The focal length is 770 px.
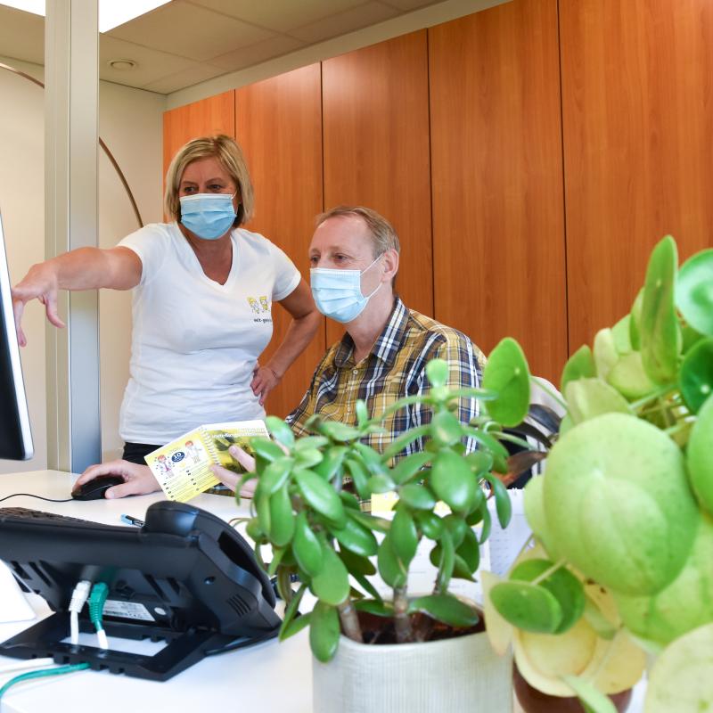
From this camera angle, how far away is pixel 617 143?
2.69 metres

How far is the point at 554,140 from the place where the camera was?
287 centimetres

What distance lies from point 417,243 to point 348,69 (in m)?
0.96

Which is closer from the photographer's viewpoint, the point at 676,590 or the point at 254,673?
the point at 676,590

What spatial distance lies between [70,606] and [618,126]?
2484mm

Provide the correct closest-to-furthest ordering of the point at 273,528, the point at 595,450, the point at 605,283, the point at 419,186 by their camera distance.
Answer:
the point at 595,450
the point at 273,528
the point at 605,283
the point at 419,186

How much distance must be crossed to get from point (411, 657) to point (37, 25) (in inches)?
182

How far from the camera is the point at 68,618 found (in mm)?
828

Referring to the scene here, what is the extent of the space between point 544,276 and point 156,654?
2.39 metres

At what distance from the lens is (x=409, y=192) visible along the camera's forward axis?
335cm

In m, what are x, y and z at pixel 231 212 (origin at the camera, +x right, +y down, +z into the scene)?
(-0.38, -0.43, 2.30)

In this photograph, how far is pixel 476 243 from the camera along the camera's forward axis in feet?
10.1

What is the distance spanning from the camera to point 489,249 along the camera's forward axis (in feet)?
10.0

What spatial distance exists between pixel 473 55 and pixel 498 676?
301 centimetres

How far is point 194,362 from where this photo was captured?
2143 mm

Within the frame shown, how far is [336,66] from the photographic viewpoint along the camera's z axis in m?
3.64

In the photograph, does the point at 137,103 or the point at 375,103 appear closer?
the point at 375,103

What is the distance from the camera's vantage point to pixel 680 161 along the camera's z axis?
8.31 feet

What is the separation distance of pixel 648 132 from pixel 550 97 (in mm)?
434

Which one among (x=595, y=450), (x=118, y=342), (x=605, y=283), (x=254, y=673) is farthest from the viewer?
(x=118, y=342)

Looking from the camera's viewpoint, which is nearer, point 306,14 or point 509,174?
point 509,174

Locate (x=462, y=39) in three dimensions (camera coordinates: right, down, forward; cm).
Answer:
(43, -130, 313)

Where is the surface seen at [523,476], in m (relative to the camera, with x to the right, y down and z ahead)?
(0.25, 0.18, 1.13)
